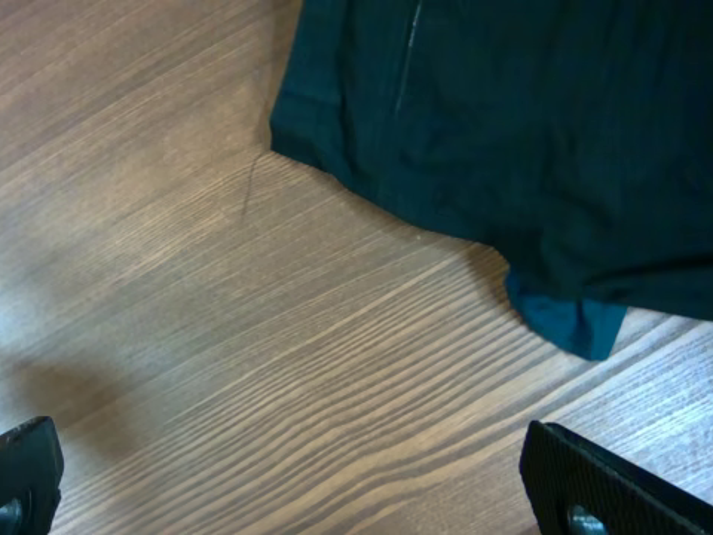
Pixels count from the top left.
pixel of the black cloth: column 545, row 134
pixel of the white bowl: not found
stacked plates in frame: no
